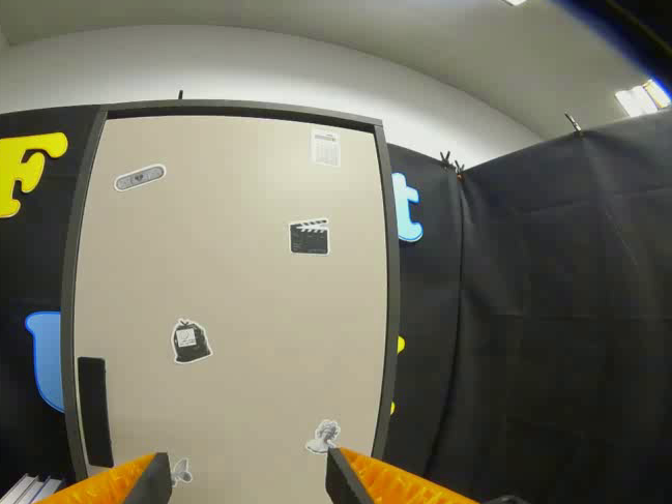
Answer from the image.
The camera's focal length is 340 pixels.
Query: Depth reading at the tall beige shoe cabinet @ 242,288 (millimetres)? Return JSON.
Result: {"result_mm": 338}
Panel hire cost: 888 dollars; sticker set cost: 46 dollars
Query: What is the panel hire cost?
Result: 888 dollars
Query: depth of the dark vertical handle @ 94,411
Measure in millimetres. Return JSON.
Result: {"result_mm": 247}
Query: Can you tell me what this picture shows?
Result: A gripper's camera faces a large beige panel with a dark frame and black-and-white stickers, surrounded by black fabric with colourful letters on it.
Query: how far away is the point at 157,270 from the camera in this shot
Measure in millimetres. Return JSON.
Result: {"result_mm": 313}
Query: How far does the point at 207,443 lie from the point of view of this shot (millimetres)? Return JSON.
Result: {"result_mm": 282}
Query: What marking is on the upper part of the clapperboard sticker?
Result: It has slanted black and white stripes.
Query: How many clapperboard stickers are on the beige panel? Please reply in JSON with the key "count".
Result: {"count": 1}
